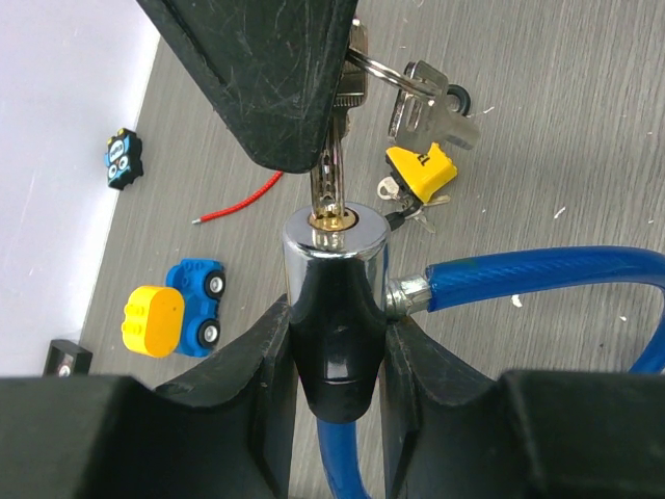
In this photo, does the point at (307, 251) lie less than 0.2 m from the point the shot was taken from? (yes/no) yes
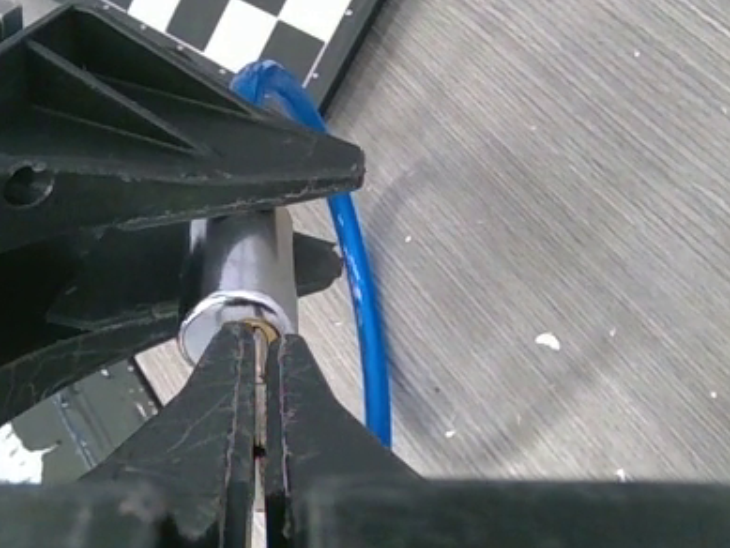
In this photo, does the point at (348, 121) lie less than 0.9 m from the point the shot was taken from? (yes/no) yes
